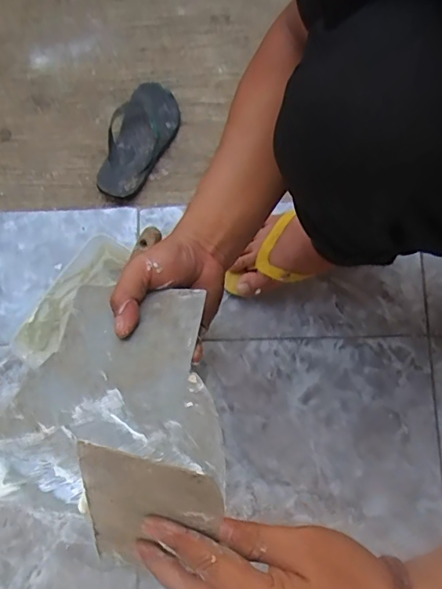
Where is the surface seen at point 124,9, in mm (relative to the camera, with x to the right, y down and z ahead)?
(-169, -489, 871)

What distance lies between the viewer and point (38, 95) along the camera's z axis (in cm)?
81.2

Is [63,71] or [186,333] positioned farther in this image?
[63,71]

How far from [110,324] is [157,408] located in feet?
0.30

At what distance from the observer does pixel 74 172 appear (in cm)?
77.7

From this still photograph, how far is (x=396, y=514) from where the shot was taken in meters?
0.61

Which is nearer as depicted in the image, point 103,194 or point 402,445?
point 402,445

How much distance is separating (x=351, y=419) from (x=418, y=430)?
0.278ft

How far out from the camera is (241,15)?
89.0cm

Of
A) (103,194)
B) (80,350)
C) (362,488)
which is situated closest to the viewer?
(80,350)

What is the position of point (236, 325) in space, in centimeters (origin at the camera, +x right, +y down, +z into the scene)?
(2.1, 4.5, 67.4)

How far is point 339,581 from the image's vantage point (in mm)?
263

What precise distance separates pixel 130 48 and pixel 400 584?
2.843ft

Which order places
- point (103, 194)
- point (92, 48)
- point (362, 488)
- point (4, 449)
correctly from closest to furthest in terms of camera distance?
point (4, 449), point (362, 488), point (103, 194), point (92, 48)

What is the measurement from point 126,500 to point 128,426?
0.07 meters

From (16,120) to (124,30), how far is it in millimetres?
245

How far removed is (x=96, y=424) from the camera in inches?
13.79

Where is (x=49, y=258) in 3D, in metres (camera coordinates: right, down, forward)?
(-0.246, -0.050, 0.688)

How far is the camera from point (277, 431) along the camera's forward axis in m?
0.64

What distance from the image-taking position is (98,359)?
14.97 inches

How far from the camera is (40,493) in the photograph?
0.33 metres

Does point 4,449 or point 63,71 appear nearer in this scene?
point 4,449

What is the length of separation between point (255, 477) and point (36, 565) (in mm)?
306
